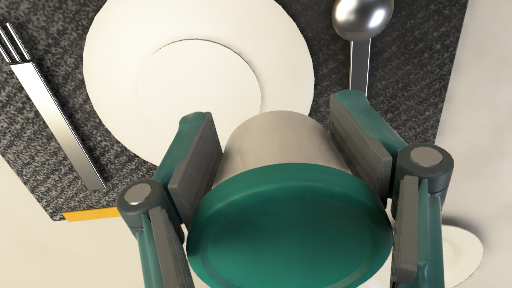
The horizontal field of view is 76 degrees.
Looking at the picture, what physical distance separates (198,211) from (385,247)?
2.49 inches

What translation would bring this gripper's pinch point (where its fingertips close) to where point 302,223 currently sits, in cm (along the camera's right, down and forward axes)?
(0.7, 2.8, -3.1)

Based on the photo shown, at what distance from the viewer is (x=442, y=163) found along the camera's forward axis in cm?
9.3

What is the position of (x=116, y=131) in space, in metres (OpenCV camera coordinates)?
(-0.125, -0.011, 0.297)

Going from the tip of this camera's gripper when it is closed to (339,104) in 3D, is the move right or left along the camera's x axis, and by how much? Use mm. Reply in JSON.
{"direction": "right", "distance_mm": 24}

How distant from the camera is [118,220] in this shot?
0.39 meters

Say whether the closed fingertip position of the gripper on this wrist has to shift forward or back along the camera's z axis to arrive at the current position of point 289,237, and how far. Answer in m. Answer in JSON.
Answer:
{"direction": "back", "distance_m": 0.027}

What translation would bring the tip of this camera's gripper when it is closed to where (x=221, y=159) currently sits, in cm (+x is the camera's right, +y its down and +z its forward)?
(-2.2, 0.9, 0.2)

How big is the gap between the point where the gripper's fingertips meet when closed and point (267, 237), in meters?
0.04

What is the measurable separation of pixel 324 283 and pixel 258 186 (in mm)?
60

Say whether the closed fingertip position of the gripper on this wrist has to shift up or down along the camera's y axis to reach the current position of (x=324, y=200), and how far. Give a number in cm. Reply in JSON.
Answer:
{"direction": "down", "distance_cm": 1.9}

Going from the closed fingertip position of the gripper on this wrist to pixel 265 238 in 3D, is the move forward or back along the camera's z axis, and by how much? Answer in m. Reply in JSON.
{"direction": "back", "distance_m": 0.027}

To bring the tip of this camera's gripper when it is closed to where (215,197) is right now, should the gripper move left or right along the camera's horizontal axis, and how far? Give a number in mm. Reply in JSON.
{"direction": "left", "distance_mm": 20}

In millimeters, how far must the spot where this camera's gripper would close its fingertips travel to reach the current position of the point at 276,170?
41

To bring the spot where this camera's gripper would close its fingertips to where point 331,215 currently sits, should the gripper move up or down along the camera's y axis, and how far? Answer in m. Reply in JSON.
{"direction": "down", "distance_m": 0.025}

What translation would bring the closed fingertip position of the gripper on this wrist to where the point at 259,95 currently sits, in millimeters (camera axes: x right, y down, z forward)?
(-5, -37, 133)

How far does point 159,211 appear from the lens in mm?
97

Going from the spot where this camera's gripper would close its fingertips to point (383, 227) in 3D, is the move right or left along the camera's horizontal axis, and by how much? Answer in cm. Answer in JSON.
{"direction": "right", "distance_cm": 3.2}

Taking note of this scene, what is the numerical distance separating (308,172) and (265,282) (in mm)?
56

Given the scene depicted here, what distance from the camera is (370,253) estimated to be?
11.5 centimetres
